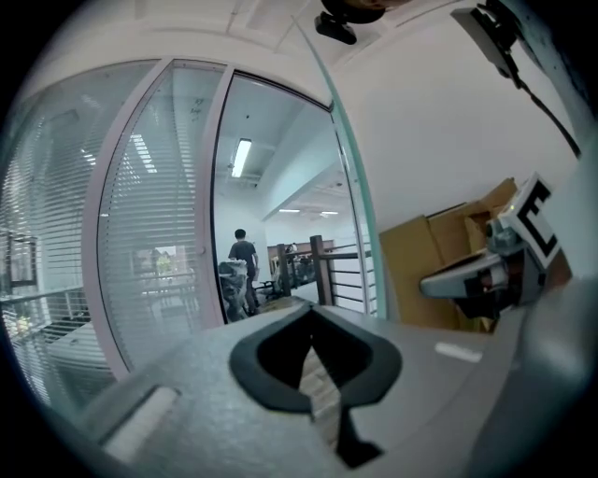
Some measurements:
### If I'm looking through this camera, how far away is the spot at [381, 213]?
(A) 75 in (B) 36 in
(B)

### Taking depth into account, what's the distance between the spot at [199, 137] and the spot at [381, 213]?
(A) 44 in (B) 74 in
(A)

### How far does the camera sit from the spot at [278, 302]?
(A) 113 in (B) 187 in
(A)

### Compare the spot at [403, 267] with the spot at [255, 121]: which one is closer to the camera?
(A) the spot at [403, 267] (B) the spot at [255, 121]
(A)

### Tell me which of the spot at [310, 131] and the spot at [199, 137] is more distant from the lens.
(A) the spot at [310, 131] (B) the spot at [199, 137]
(A)

### What's the 3D distance the spot at [403, 267] to the spot at [383, 159]?
(A) 53 in (B) 31 in (C) 18 in
(B)

